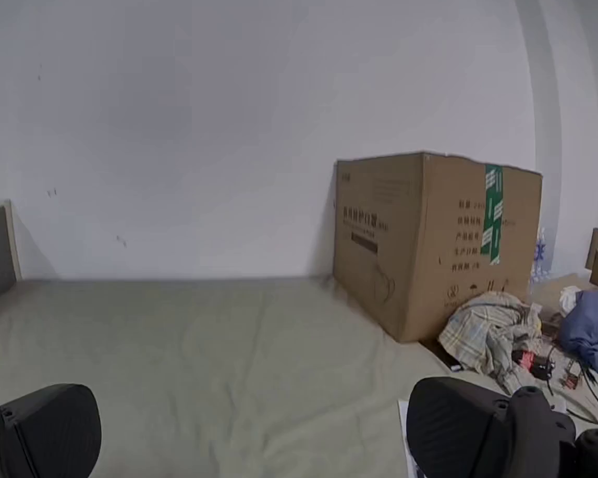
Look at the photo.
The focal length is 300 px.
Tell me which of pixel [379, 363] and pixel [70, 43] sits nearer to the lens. Pixel [379, 363].
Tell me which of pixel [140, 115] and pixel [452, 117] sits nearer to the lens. Pixel [140, 115].
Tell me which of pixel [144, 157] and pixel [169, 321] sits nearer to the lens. Pixel [169, 321].
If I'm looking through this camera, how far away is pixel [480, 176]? 27.5 in.
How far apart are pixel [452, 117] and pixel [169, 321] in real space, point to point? 58.8 in.
